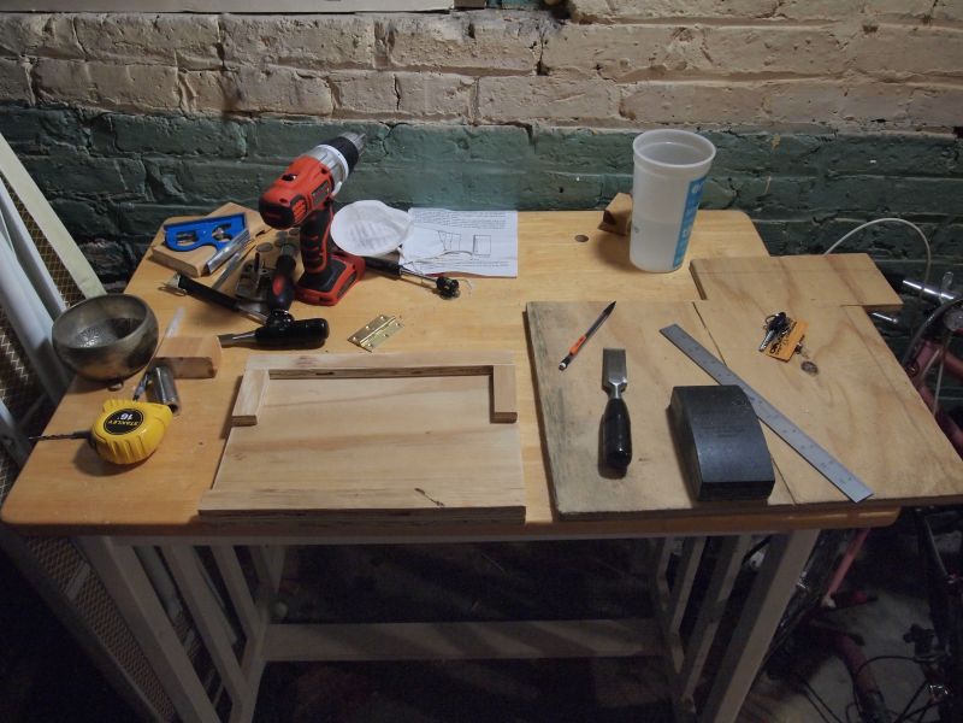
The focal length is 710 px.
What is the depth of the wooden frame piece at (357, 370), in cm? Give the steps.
Opposite edges: (236, 393), (516, 390)
Actual span across the line of sight ~ 37.1 cm
Span in pixels = sqrt((516 - 236)**2 + (393 - 390)**2) = 280 px
Distance = focal length * actual span / span in pixels = 710 * 37.1 / 280 = 94.1 cm
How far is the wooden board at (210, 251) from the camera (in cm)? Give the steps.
Opposite edges: (165, 266), (240, 205)
Actual span across the line of sight ~ 15.9 cm
Span in pixels = sqrt((240 - 165)**2 + (266 - 205)**2) = 97 px
Distance = focal length * actual span / span in pixels = 710 * 15.9 / 97 = 116.4 cm
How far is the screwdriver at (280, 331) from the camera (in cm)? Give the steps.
Opposite edges: (219, 335), (329, 334)
Actual span across the line of sight ~ 15.6 cm
Span in pixels = sqrt((329 - 219)**2 + (335 - 334)**2) = 110 px
Distance = focal length * actual span / span in pixels = 710 * 15.6 / 110 = 100.7 cm
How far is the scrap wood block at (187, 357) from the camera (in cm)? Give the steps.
Opposite edges: (153, 357), (221, 357)
Actual span across the line of sight ~ 9.2 cm
Span in pixels = 221 - 153 = 68 px
Distance = focal length * actual span / span in pixels = 710 * 9.2 / 68 = 96.1 cm
